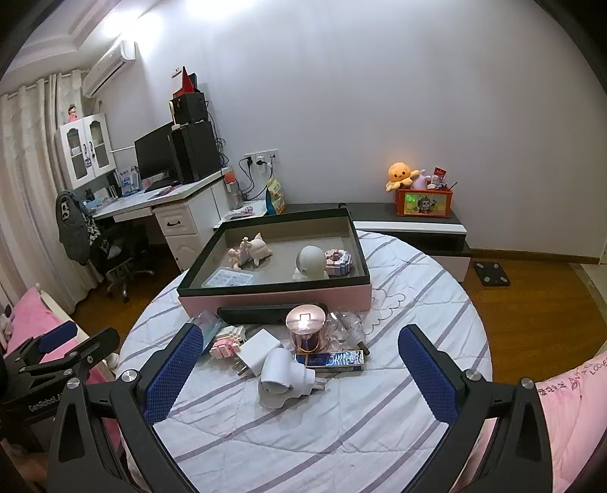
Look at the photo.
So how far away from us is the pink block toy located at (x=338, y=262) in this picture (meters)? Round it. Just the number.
0.37
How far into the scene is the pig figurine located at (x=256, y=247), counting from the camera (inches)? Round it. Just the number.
17
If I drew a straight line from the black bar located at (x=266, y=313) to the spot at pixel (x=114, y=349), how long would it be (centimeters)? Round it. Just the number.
20
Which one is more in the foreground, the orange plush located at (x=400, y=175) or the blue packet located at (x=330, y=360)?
blue packet
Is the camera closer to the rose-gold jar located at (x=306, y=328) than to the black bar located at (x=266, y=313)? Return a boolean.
true
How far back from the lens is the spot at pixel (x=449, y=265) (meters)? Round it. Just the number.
1.10
